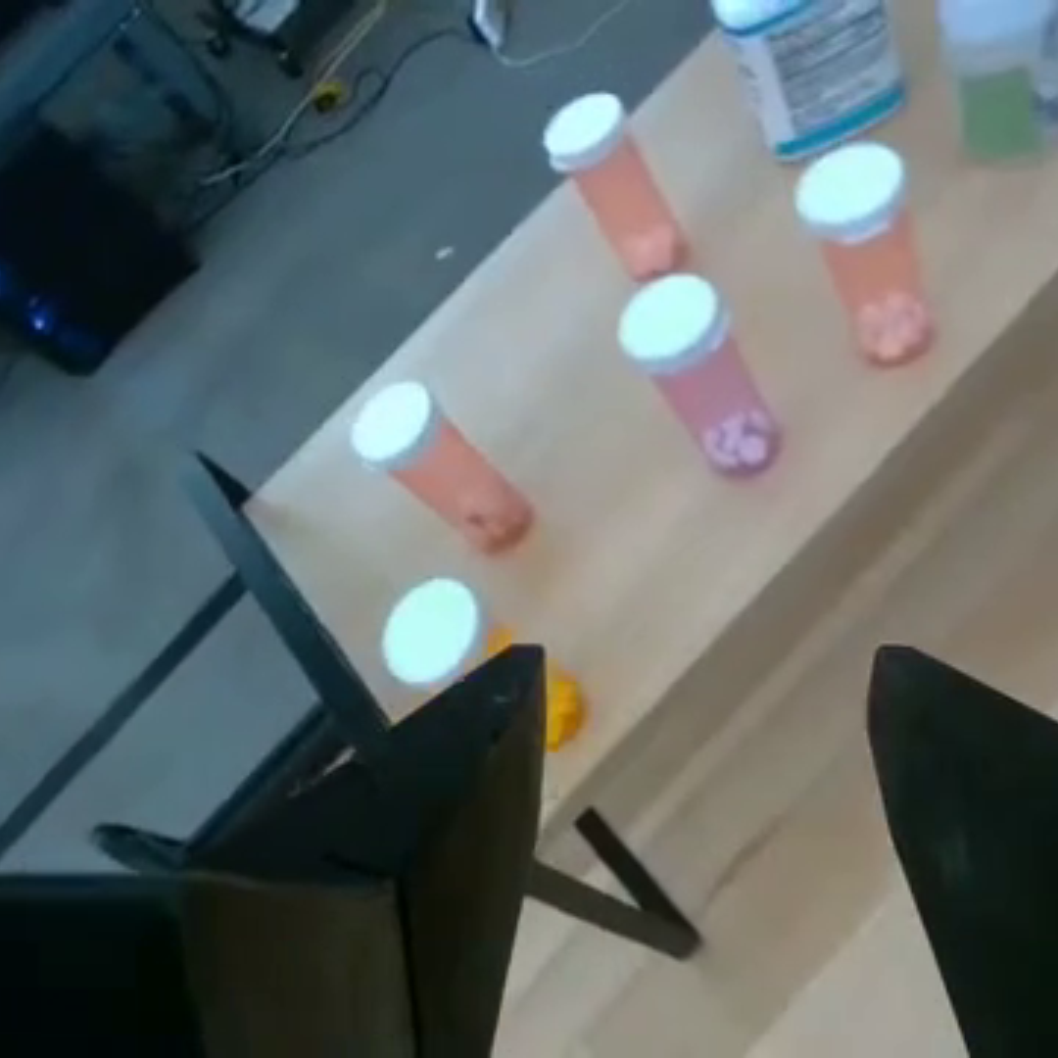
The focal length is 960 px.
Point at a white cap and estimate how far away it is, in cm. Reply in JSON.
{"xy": [433, 630], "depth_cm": 23.4}
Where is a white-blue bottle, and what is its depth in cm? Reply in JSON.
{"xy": [818, 48], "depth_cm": 31.3}
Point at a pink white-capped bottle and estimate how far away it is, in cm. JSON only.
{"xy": [589, 142], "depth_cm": 30.4}
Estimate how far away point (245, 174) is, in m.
2.000
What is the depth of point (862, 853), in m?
0.383
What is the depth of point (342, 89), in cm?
202.2
